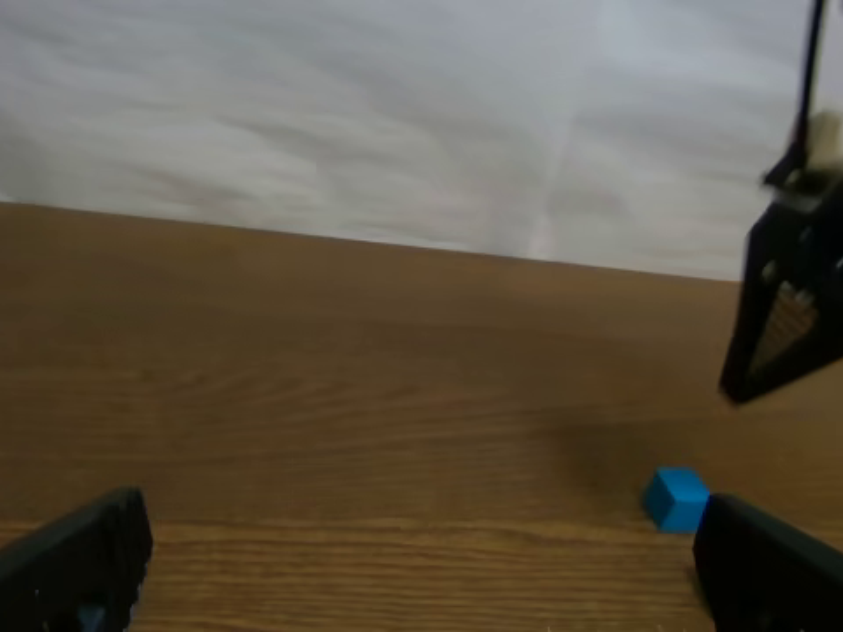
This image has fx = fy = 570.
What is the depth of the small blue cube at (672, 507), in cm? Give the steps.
Actual size ≈ 3.9 cm
Edges: (664, 530), (686, 469)
Size in pixels = √((686 - 664)² + (530 - 469)²) = 65 px
Distance from the camera = focal length × actual size / size in pixels = 570 × 3.9 / 65 = 34.2 cm
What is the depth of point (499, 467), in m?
0.37
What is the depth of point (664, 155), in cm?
62.8
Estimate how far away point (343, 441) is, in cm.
36.1
